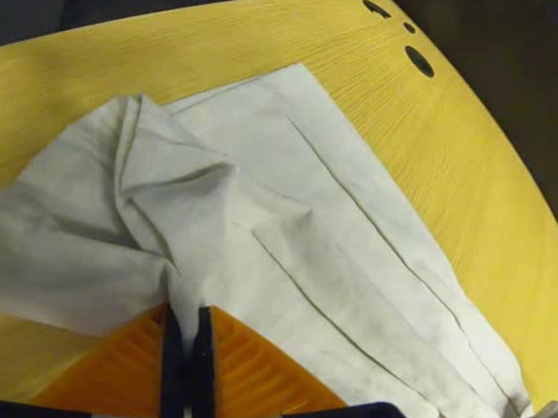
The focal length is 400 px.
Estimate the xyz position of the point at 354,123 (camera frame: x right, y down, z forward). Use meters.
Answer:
(0.059, -0.071, 0.291)

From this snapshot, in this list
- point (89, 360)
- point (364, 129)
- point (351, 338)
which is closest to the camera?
point (89, 360)

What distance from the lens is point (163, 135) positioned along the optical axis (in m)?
0.18

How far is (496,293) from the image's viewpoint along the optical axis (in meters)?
0.31

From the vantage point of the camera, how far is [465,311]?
0.846 ft

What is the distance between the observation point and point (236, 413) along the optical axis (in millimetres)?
87

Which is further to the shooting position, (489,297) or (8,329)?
(489,297)

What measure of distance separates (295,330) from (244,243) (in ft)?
0.18

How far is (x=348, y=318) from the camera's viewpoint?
7.68 inches

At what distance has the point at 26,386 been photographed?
112 millimetres

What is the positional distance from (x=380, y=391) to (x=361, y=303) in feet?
0.19

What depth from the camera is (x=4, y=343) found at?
114 mm

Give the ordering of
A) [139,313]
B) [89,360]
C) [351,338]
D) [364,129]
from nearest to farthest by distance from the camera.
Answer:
[89,360]
[139,313]
[351,338]
[364,129]

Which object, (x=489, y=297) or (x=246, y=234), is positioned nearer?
(x=246, y=234)

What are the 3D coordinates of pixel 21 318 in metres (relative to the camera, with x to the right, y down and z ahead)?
(-0.092, 0.052, 0.122)

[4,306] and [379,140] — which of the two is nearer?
[4,306]

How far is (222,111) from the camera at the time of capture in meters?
0.22

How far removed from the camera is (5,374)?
10.9 cm

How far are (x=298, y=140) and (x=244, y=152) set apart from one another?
0.04 meters

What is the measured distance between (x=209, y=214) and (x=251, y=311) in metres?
0.05

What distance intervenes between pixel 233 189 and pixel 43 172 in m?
0.08

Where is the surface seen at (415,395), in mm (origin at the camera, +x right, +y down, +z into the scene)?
(83, 122, 195)
